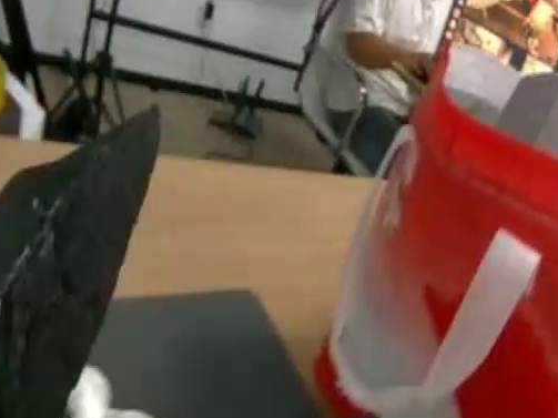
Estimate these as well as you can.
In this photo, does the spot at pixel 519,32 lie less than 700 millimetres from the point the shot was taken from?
Nope

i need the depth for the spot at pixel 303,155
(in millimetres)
3223 millimetres

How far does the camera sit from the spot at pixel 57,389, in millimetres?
91 millimetres

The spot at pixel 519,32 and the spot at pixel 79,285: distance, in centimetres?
161.0 centimetres

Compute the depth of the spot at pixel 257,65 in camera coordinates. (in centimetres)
332.5 centimetres

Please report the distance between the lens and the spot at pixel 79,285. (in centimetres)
9.5 centimetres

